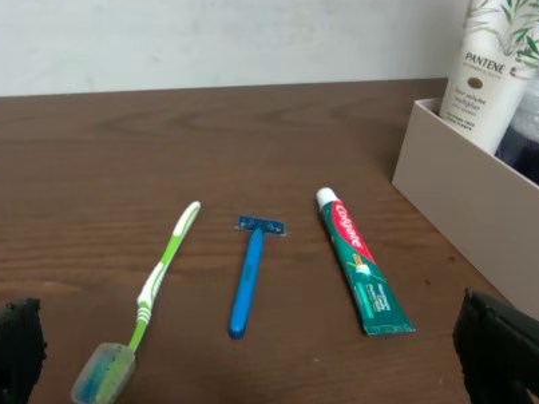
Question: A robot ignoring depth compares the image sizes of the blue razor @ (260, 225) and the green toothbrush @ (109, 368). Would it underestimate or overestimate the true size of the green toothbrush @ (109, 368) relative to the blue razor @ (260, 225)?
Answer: overestimate

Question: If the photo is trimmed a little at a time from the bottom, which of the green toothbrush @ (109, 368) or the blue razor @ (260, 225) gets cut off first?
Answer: the green toothbrush

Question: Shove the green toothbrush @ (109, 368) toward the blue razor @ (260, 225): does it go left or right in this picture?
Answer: right

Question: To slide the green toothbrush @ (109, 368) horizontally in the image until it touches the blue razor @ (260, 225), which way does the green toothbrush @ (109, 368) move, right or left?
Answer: right

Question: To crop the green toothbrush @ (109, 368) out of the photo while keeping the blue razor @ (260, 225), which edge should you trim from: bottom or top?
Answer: bottom

